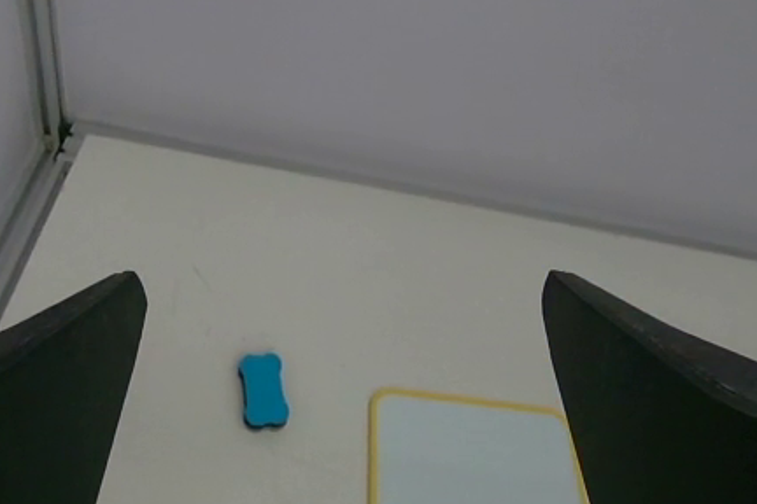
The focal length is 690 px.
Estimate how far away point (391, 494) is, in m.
0.62
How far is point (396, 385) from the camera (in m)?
0.69
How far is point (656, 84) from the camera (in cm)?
77.5
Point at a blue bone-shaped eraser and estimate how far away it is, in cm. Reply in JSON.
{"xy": [261, 370], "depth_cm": 66.1}
